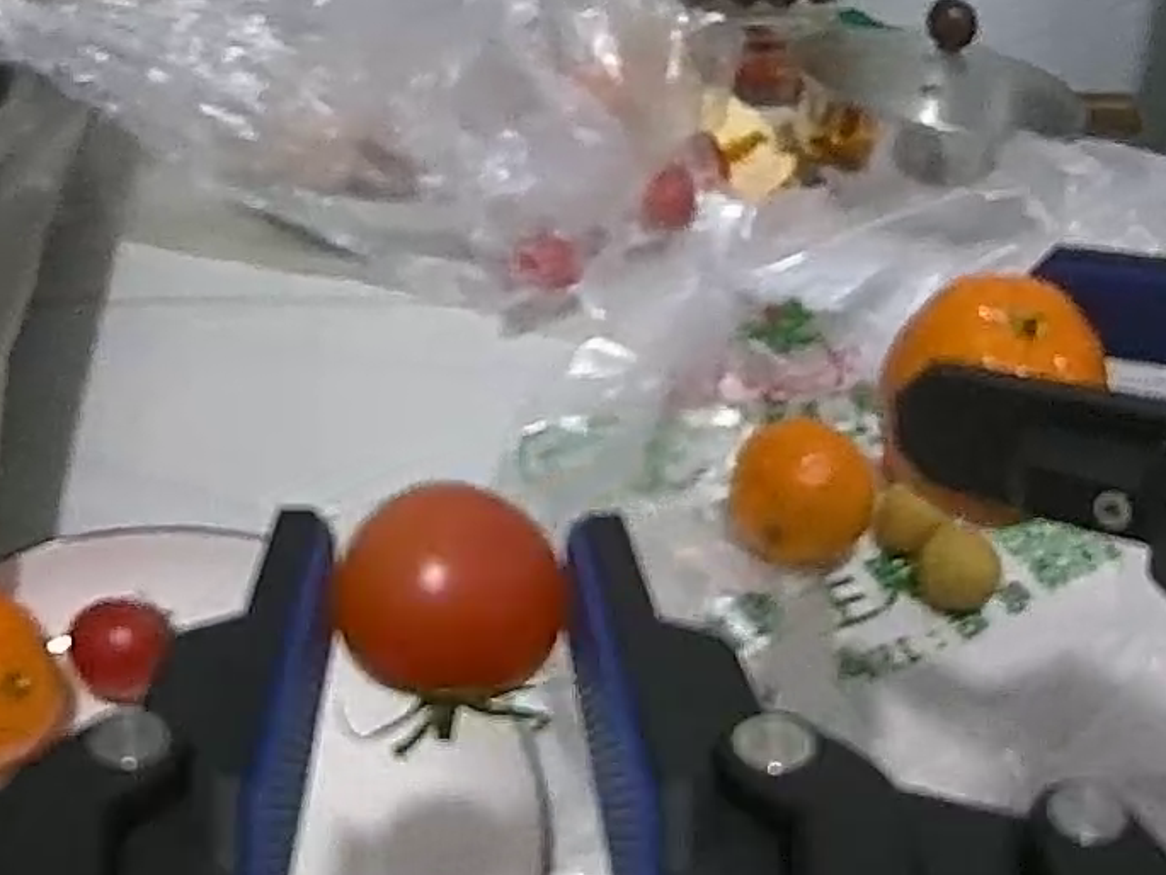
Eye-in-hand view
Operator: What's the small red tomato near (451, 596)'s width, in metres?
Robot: 0.026
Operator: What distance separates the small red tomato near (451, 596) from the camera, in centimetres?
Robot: 11.1
